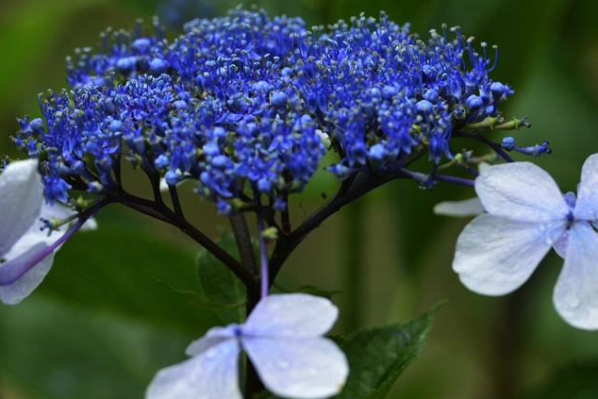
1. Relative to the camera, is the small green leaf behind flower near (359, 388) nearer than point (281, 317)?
no
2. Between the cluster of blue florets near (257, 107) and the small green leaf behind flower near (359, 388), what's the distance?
4.4 cm
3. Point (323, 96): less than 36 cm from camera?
yes
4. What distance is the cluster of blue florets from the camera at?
16.2 cm
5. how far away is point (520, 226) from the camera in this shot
15.5 cm
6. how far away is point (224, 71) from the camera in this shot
16.8 cm
